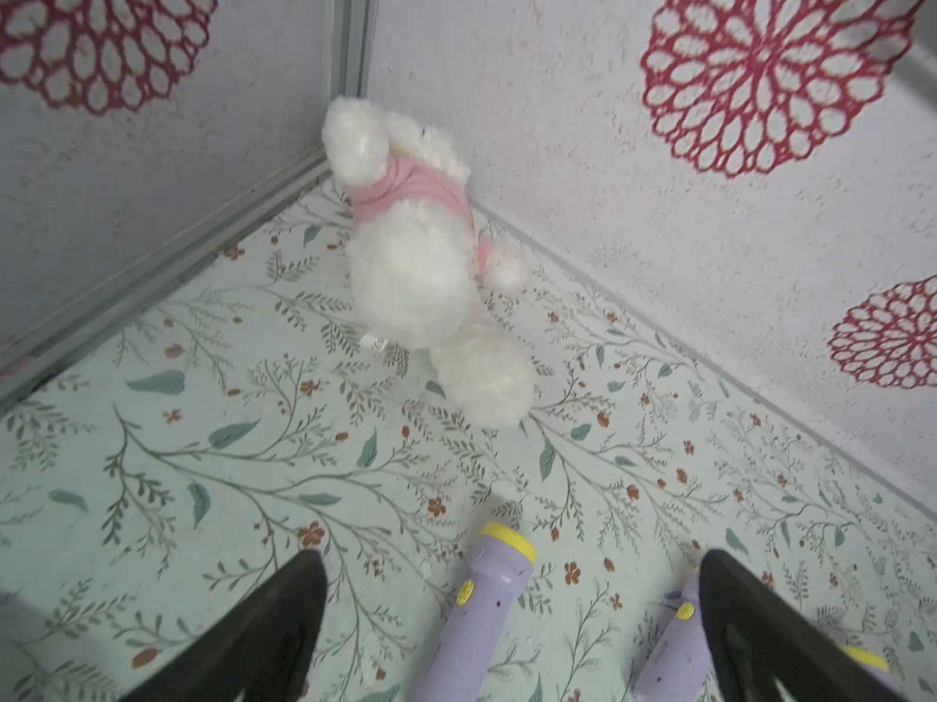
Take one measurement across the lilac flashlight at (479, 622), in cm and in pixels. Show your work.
Real size ≈ 3.5 cm
Endpoints: (451, 610), (501, 632)
Size in the image = √((501 − 451)² + (632 − 610)²) = 55 px
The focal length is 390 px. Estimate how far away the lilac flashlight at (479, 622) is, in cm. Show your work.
Depth = focal length × real size ÷ size in the image = 390 × 3.5 ÷ 55 = 24.8 cm
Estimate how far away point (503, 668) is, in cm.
28.0
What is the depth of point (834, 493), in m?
0.515
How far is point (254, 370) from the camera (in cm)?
31.1
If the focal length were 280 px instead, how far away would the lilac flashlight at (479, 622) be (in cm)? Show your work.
Depth = focal length × real size ÷ size in the image = 280 × 3.5 ÷ 55 = 17.8 cm
